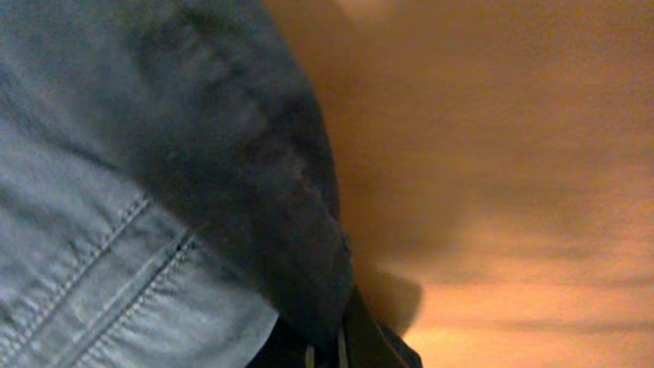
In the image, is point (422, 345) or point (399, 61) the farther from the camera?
point (422, 345)

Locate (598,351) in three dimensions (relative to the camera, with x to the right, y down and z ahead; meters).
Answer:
(0.098, 0.060, 0.117)

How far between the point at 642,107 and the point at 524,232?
0.047 m

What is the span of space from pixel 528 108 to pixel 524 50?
16 mm

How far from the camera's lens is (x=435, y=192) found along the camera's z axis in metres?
0.098

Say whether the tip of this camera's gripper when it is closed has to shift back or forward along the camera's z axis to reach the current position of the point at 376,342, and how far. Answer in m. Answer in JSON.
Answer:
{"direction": "back", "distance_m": 0.033}

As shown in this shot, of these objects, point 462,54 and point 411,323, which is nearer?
point 462,54

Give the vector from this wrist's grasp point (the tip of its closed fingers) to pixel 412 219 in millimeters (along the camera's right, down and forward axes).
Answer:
(27, -24, 5)

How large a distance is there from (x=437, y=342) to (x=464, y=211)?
48 millimetres

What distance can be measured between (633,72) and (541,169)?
0.114ft

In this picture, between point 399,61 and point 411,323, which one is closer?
point 399,61

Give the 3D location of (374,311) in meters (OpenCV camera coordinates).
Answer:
(0.016, 0.042, 0.108)

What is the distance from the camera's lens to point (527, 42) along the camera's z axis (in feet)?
0.288

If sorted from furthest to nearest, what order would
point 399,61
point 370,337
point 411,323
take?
1. point 411,323
2. point 399,61
3. point 370,337

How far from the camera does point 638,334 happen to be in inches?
4.56

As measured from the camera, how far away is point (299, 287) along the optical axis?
0.290 ft

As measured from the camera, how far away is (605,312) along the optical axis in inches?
4.44

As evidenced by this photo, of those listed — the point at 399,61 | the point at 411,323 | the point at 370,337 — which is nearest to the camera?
the point at 370,337

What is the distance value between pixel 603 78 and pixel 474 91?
0.120 ft

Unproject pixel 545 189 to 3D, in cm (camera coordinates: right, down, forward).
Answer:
(6.7, 0.2, 10.0)

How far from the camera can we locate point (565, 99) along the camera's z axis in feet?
0.304

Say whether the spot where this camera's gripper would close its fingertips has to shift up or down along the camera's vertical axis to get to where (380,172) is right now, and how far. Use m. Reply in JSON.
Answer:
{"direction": "up", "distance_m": 0.038}

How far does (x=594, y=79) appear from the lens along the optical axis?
3.60 inches

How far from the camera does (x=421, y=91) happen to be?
0.090m

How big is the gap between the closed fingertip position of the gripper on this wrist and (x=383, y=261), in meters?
0.023

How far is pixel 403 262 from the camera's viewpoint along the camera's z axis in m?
0.104
